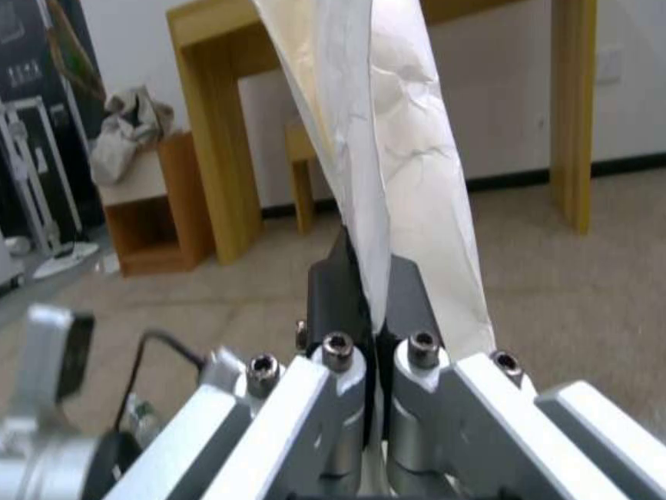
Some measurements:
* **the point at (98, 98) depth value:** 8.2 feet
* **far object the point at (449, 52) vs the point at (523, 306):** the point at (449, 52)
* **real distance the point at (305, 160) to the point at (98, 98):** 5.5 feet
* **the point at (305, 160) depth:** 5.9 feet
* **the point at (655, 43) observed depth:** 4.6 feet
* **the point at (77, 84) z-depth:** 8.3 feet
* **lens-to-point at (84, 485) distance:** 0.7 feet
